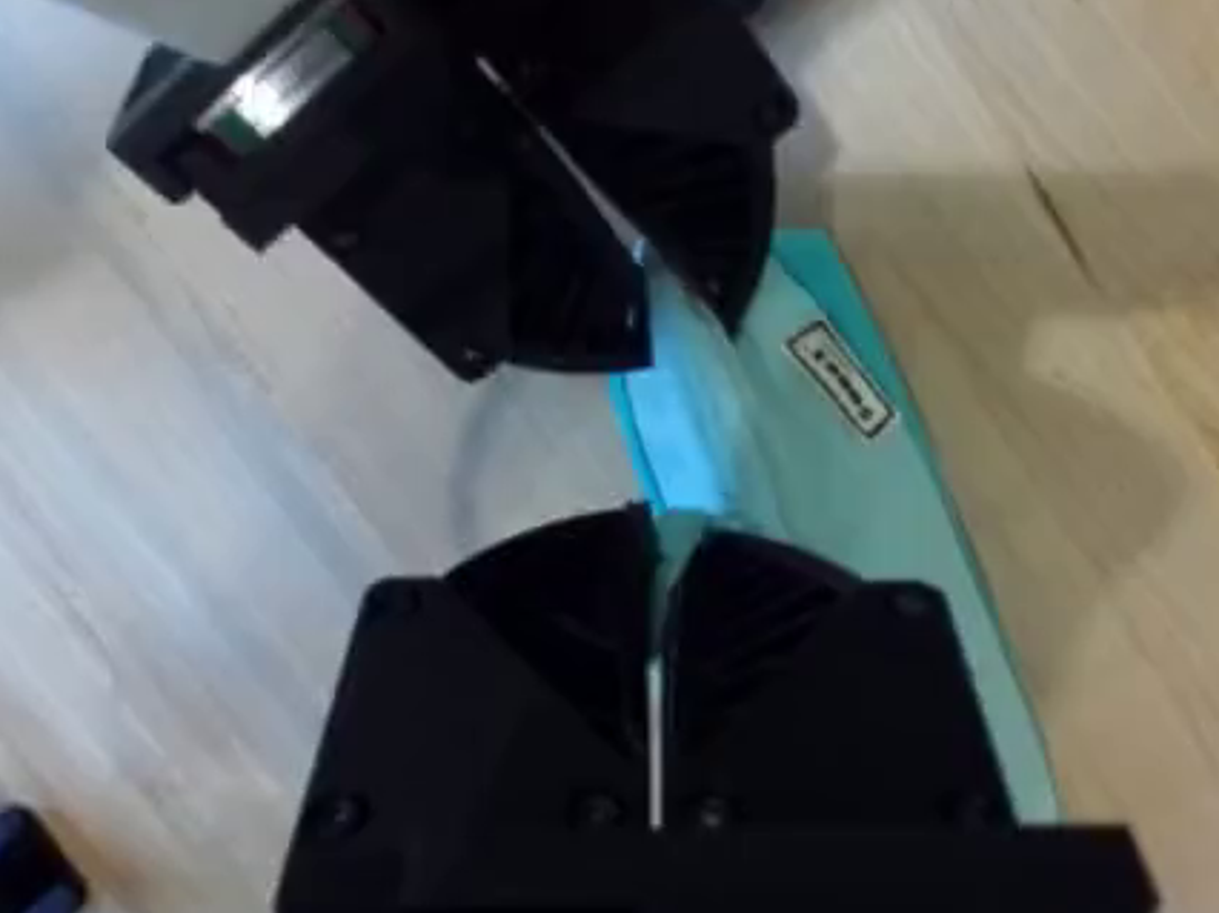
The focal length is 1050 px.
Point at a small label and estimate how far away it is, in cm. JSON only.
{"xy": [814, 344], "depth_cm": 26.1}
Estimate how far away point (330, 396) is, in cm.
33.5
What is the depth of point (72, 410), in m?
0.35
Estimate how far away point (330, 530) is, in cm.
34.5
